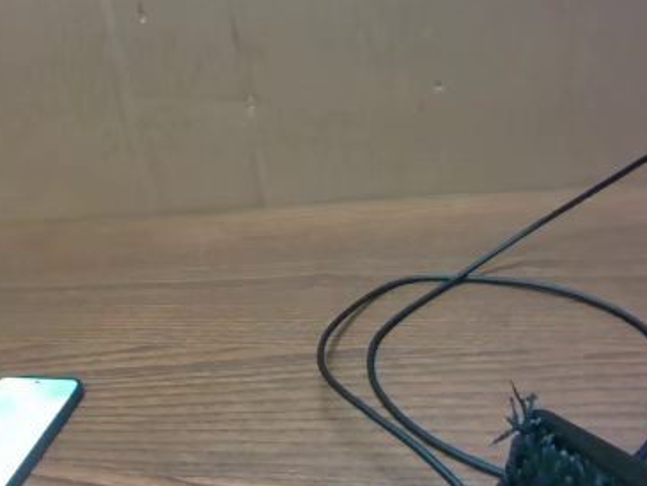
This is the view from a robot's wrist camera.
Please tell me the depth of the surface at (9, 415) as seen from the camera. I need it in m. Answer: The camera is 0.367 m from the surface at (9, 415).
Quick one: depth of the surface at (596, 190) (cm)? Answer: Looks like 57.9 cm.
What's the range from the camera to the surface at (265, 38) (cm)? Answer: Roughly 57.3 cm.
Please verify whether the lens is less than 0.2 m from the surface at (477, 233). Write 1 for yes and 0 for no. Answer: 0
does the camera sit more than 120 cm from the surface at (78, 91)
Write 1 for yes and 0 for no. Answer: 0
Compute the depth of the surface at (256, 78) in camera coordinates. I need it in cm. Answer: 59.3 cm, roughly.
